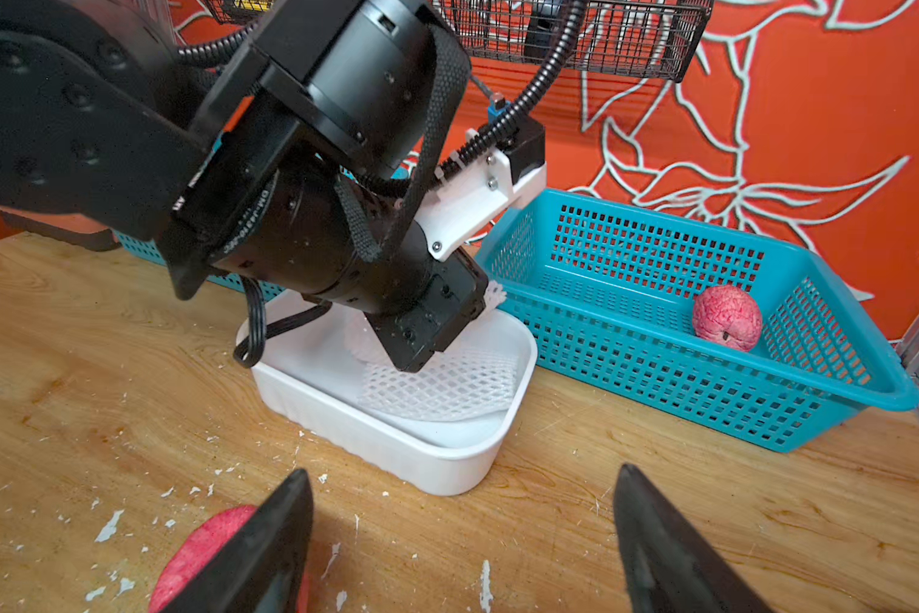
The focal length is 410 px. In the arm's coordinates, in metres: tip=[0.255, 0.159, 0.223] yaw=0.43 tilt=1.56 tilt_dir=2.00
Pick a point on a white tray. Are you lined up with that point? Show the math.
White tray: pixel (439, 455)
Where the gripper would land if lowered vertically: below the image
Error right in the image ≈ -0.007 m
Error up in the image ≈ 0.123 m
Image right, in the arm's axes = (cos(yaw), sin(yaw)) = (cos(0.43), sin(0.43)) = (0.909, 0.417)
Image up, in the arm's axes = (-sin(yaw), cos(yaw)) = (-0.417, 0.909)
Move = error right × image right + error up × image up = -0.007 × (0.909, 0.417) + 0.123 × (-0.417, 0.909) = (-0.058, 0.109) m
Target = tip + move = (0.255, 0.159) + (-0.058, 0.109) = (0.197, 0.268) m
Distance to move = √((-0.058)² + 0.109²) = 0.123 m
Lined up (within 0.02 m)? 0.123 ≥ 0.02, so no
